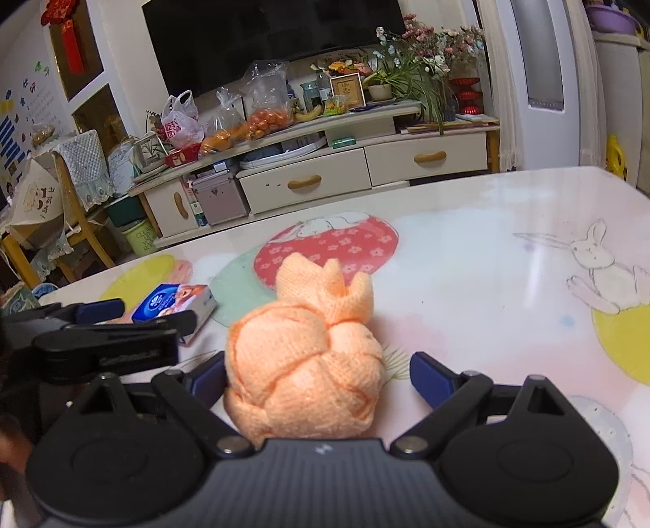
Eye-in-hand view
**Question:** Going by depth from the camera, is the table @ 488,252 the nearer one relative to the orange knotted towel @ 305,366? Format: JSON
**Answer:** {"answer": false}

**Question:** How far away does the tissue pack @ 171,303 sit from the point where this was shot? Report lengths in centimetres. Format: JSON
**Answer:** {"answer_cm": 21.3}

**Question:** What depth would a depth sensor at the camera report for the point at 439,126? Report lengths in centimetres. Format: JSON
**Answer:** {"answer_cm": 93.7}

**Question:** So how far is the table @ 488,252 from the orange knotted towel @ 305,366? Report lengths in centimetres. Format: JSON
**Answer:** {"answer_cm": 17.4}

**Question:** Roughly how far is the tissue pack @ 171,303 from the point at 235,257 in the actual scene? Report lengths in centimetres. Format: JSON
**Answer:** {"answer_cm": 9.6}

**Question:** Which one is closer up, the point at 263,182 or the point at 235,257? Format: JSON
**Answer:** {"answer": "point at 235,257"}

